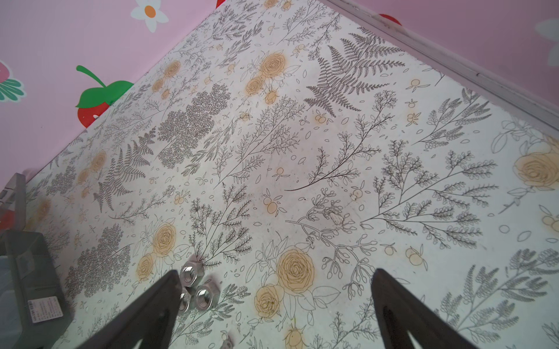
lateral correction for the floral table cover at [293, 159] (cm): right: 2
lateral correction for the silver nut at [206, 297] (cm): left: 8
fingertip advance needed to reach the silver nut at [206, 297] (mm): 76
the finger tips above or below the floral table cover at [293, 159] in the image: below
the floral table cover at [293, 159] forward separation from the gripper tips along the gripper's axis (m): 0.16
